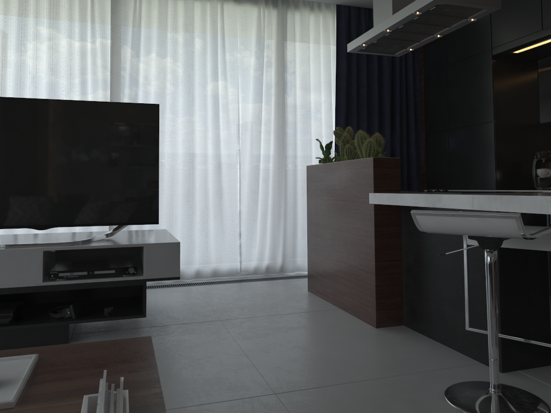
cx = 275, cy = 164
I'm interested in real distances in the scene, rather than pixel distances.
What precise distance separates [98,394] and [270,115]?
11.5 feet

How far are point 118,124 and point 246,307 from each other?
145cm

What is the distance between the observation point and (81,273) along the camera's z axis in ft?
7.96

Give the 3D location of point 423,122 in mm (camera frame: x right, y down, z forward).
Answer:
(1495, -423, 4810)

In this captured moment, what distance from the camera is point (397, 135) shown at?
470 cm

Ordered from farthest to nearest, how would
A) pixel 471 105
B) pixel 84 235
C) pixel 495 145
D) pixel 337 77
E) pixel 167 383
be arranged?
pixel 337 77, pixel 471 105, pixel 495 145, pixel 84 235, pixel 167 383

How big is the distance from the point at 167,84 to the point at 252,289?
1.89 metres

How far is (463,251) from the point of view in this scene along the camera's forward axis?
2.25 metres

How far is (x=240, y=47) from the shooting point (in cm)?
435

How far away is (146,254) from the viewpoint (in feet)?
8.28

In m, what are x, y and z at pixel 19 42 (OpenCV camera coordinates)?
(-2.03, -0.96, 3.77)

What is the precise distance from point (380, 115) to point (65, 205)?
10.3ft

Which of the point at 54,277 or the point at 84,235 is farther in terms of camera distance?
the point at 84,235

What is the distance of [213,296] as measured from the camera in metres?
3.50

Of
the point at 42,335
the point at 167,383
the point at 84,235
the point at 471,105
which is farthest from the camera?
the point at 471,105

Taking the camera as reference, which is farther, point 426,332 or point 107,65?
point 107,65

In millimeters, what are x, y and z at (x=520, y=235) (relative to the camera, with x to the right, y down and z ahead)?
(785, 230, 1523)

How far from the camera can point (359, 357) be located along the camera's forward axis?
222cm

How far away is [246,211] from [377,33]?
78.0 inches

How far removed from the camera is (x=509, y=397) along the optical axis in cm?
173

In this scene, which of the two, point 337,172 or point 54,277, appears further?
point 337,172

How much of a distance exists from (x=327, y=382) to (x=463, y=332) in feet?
2.47

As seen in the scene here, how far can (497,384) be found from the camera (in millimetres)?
1742
